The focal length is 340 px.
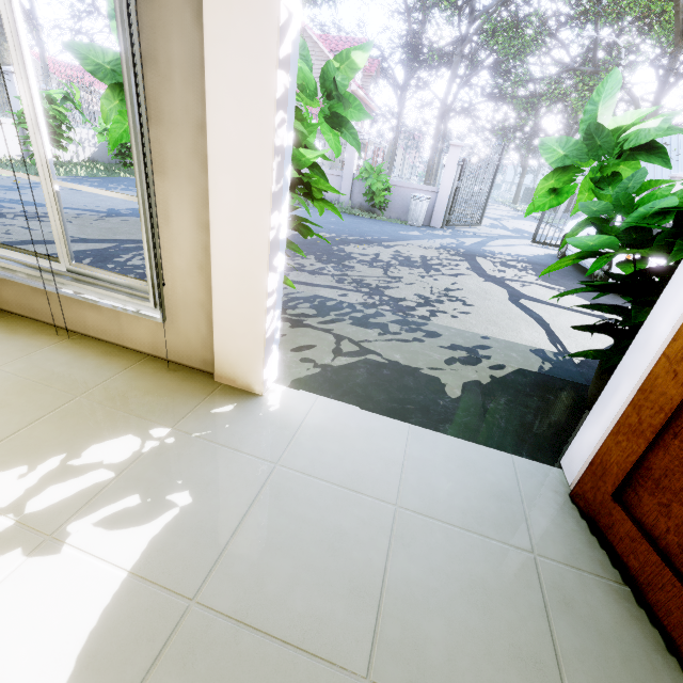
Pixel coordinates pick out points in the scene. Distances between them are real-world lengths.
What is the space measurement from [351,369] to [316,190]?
1182mm

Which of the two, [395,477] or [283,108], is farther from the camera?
[395,477]

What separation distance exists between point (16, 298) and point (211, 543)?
6.74 feet

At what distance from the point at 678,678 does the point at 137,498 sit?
170 cm

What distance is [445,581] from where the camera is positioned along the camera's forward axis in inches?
42.8

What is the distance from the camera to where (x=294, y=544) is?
1121mm

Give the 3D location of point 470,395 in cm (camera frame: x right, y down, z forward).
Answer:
(78, 33, 206)

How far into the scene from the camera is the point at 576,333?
4.34 m

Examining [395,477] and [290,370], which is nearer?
[395,477]

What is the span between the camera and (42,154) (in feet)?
5.39

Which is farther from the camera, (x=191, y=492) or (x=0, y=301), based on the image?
(x=0, y=301)

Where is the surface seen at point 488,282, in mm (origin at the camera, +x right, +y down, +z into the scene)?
(2587, -1044, 6020)

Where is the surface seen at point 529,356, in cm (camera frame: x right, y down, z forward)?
(174, 14, 315)

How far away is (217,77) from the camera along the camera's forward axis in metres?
1.22

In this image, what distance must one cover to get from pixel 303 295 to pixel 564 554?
10.0 ft

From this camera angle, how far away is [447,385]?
212 centimetres

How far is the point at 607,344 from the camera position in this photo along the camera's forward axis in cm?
416

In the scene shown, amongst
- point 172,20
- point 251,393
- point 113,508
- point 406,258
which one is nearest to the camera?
point 113,508

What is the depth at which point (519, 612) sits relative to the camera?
1.04 m

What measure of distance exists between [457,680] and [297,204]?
12.5 m

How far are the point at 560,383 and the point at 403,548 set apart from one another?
1.82 metres

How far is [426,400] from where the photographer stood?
1951 mm

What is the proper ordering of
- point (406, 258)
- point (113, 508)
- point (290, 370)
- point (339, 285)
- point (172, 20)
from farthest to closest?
point (406, 258) → point (339, 285) → point (290, 370) → point (172, 20) → point (113, 508)
